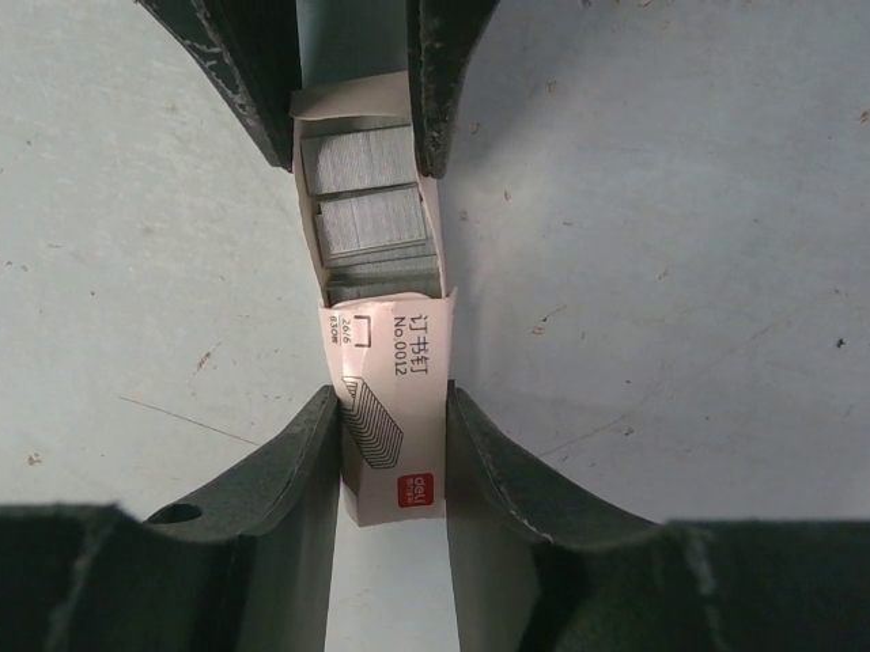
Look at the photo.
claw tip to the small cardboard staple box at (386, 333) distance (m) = 0.03
